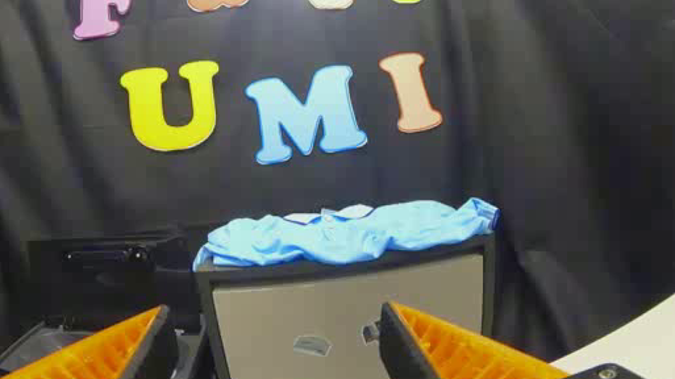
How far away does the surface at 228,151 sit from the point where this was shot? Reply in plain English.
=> From the lens, the surface at 228,151 is about 1309 mm away.
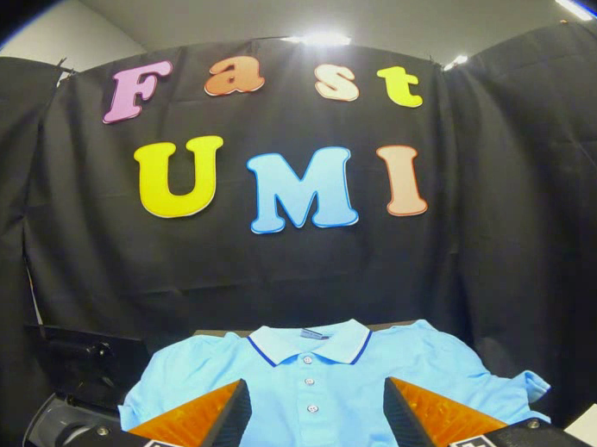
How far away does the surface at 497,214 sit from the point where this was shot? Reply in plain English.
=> From the lens, the surface at 497,214 is about 786 mm away.
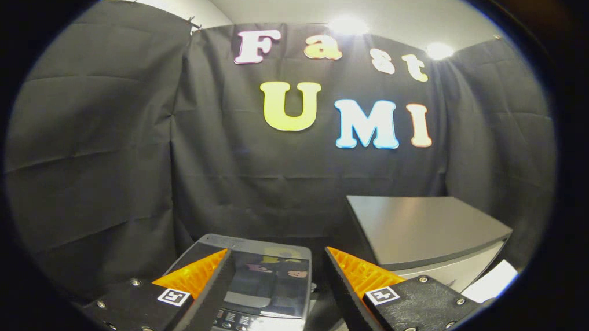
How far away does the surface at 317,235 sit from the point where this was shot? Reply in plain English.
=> From the lens, the surface at 317,235 is about 982 mm away.
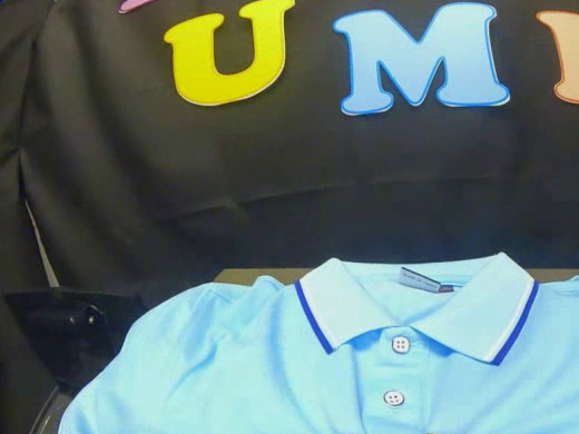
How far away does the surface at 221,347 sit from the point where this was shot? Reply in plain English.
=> From the lens, the surface at 221,347 is about 206 mm away.
